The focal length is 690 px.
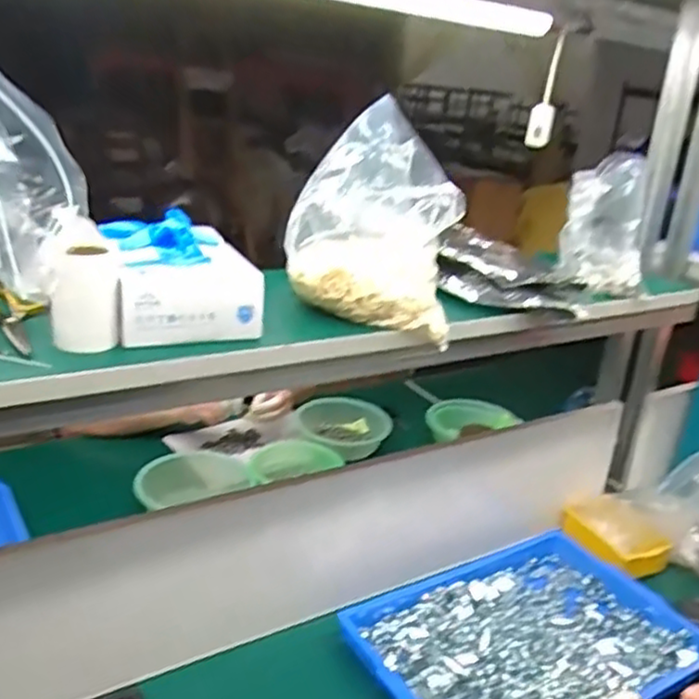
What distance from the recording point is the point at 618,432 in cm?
117.1

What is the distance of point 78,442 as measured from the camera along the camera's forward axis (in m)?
1.230

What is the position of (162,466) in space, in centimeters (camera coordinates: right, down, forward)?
(-30.5, 19.1, 113.2)

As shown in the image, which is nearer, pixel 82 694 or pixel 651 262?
pixel 82 694

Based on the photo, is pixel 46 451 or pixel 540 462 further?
pixel 46 451

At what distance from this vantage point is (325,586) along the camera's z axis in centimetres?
89.4

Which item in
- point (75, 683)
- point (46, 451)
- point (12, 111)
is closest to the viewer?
point (12, 111)

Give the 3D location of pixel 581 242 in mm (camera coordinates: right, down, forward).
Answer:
(306, -141, 914)

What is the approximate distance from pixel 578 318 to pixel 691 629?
17.89 inches

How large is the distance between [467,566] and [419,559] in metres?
0.080

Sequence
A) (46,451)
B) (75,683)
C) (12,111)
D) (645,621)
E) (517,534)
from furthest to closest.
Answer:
(46,451), (517,534), (645,621), (75,683), (12,111)

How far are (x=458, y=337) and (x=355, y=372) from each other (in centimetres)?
12.4

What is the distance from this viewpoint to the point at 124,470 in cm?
128.1

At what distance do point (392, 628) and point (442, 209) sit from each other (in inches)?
21.50

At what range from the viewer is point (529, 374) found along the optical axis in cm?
160.3

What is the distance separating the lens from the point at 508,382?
1.609 metres

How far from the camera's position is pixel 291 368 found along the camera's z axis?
66.7cm

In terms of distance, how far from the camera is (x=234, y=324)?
2.100 feet

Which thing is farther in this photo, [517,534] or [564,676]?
[517,534]

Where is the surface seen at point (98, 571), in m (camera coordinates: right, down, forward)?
(-0.260, 0.230, 0.719)

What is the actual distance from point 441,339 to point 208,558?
354mm

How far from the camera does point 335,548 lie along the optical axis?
874mm

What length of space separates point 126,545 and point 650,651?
0.668m
